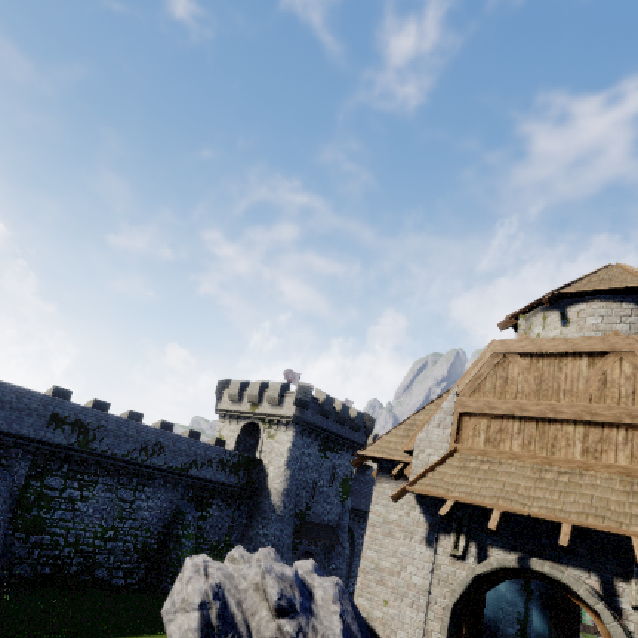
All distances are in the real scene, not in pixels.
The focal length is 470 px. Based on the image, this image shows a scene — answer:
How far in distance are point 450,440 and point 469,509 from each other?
1.76 m

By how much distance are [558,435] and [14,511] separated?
26.9 m

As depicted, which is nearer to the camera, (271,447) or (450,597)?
(450,597)

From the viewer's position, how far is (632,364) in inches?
438

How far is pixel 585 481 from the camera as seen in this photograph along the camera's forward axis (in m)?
10.4

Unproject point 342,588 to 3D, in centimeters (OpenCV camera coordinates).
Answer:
(64, 781, 1313)

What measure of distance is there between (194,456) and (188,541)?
5.85m

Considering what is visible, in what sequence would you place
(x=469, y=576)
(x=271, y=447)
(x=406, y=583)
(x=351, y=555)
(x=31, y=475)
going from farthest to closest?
(x=351, y=555)
(x=271, y=447)
(x=31, y=475)
(x=406, y=583)
(x=469, y=576)

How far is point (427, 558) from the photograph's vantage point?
11575 mm

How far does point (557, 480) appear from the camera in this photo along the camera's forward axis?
10690 mm

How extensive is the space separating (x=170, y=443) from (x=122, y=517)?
5738mm

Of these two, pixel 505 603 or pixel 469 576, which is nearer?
pixel 469 576

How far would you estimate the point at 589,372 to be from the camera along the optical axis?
38.0 ft

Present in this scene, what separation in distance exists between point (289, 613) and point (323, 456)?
30656 millimetres

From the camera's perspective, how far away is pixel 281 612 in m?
11.0

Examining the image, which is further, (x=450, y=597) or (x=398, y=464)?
(x=398, y=464)

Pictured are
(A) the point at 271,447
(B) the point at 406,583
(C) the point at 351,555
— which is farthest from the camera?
(C) the point at 351,555

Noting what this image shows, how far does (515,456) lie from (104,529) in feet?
87.2

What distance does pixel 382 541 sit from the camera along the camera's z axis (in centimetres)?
1547

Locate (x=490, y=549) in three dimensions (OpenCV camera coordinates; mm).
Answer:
(3862, 5367, 10968)

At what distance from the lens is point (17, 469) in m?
24.1

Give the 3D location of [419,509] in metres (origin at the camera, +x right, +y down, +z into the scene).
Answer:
(2.52, 5.00, 12.19)

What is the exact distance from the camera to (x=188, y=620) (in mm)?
10420
